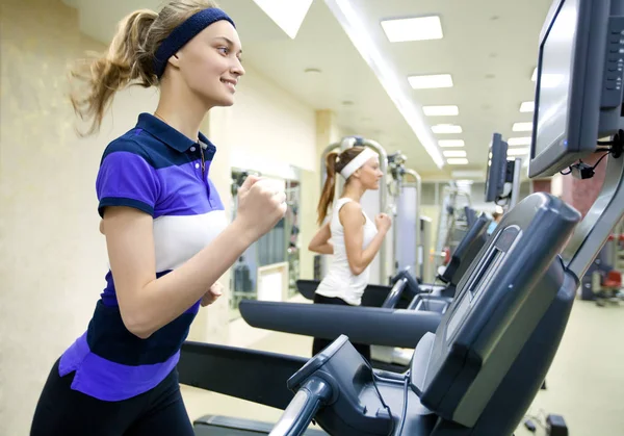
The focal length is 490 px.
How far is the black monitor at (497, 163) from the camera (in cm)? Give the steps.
Opposite edges: (500, 133), (493, 201)
Physical size ≈ 31.3 cm
Size in the image = √((500 − 493)² + (201 − 133)²) = 68 px
Distance from the camera = focal length × physical size ÷ size in the image = 490 × 31.3 ÷ 68 = 225.5 cm
